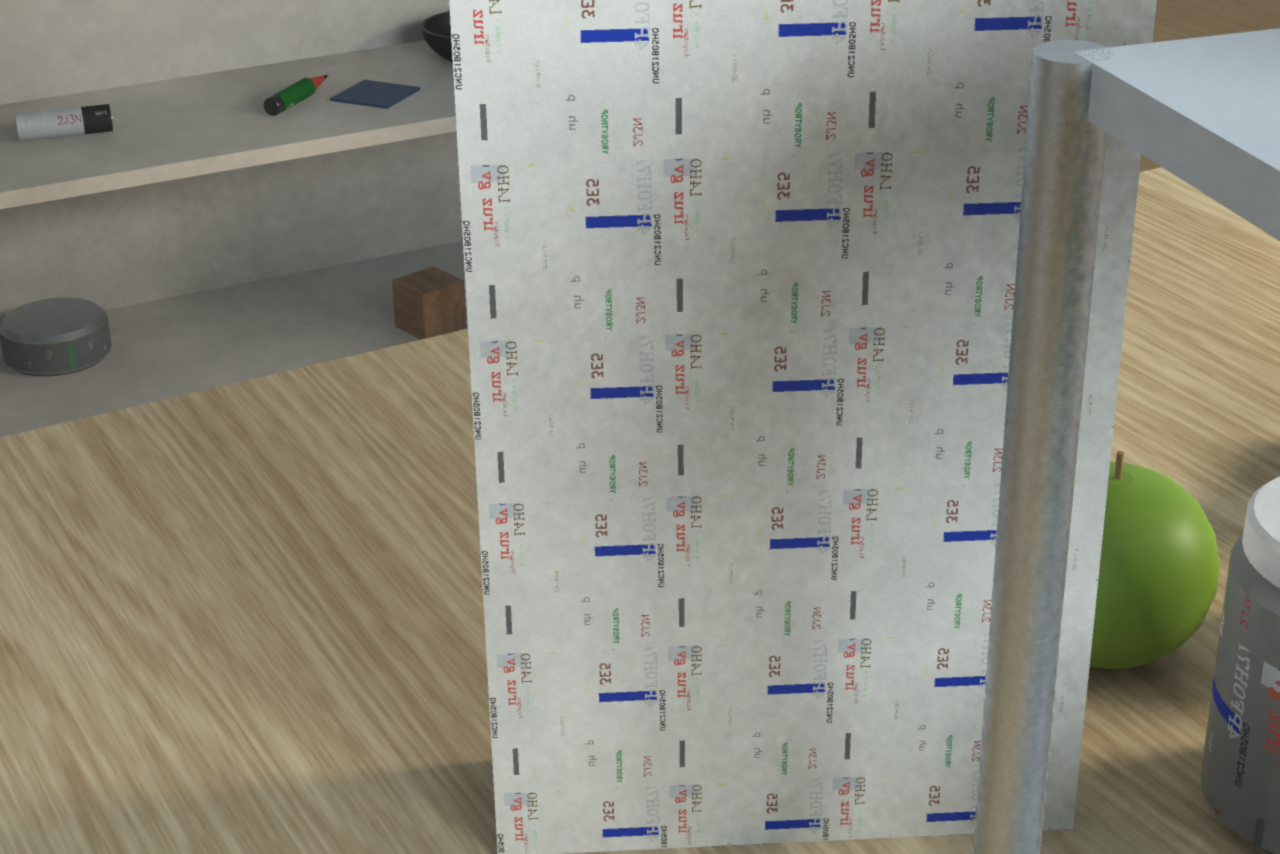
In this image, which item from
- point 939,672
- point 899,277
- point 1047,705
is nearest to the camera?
point 1047,705

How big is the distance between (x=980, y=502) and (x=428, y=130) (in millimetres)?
1048

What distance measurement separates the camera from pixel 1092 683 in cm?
75.7

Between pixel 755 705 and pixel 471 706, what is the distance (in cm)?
13.9

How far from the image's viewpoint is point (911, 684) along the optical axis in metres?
0.651

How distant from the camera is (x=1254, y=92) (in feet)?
1.444

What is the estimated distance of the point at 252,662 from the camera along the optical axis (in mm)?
777

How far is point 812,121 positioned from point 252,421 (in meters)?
0.459

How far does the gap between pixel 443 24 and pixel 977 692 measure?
3.983ft

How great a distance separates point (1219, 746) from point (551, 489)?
0.778ft

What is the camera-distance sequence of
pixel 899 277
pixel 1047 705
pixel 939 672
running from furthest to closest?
pixel 939 672 > pixel 899 277 > pixel 1047 705

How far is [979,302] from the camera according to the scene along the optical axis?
0.592 m

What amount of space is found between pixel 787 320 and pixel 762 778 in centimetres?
16.1

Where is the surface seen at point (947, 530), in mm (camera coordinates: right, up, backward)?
(93, -31, -626)

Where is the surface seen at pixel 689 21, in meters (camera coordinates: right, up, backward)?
(0.013, 0.108, -0.550)

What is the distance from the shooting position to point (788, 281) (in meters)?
0.586

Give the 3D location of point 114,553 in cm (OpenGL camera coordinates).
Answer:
(-21.6, -5.2, -85.0)

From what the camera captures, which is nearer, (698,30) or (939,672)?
(698,30)

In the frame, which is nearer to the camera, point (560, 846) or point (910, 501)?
point (910, 501)

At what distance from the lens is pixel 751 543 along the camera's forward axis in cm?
62.4

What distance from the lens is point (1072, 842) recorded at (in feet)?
2.218

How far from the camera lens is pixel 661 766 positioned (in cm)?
66.0
